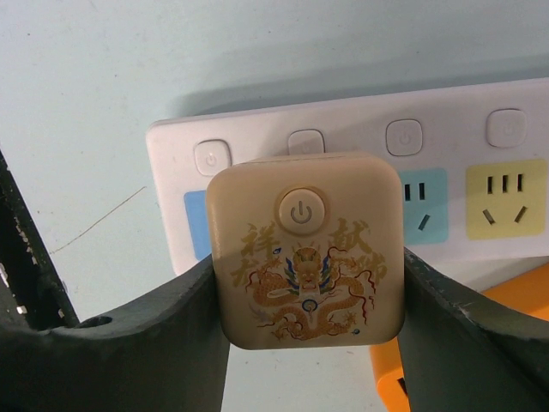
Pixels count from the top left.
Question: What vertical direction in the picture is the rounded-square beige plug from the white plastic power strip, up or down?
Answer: Down.

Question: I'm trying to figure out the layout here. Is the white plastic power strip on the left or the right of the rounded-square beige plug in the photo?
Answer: Right.

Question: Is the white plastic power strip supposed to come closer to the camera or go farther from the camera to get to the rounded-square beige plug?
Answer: Closer.

